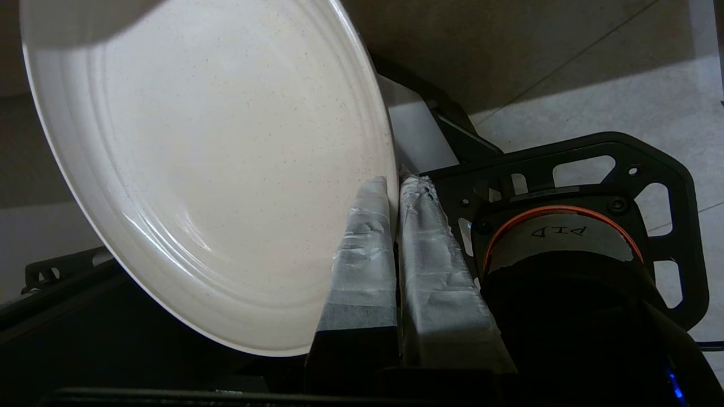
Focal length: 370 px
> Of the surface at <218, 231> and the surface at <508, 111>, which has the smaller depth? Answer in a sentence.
Comparing the surface at <218, 231> and the surface at <508, 111>, the smaller distance from the camera belongs to the surface at <218, 231>.
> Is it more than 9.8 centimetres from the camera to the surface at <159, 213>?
Yes.
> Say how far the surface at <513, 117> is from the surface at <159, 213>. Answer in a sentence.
Measured point to point, the surface at <513, 117> and the surface at <159, 213> are 69.4 centimetres apart.
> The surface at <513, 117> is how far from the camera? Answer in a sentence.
From the lens, the surface at <513, 117> is about 73.2 centimetres away.
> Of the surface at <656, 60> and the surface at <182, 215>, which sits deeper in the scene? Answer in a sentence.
Of the surface at <656, 60> and the surface at <182, 215>, the one with the larger depth is the surface at <656, 60>.
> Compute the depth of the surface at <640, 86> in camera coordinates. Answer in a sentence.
The distance between the lens and the surface at <640, 86> is 64.2 centimetres.
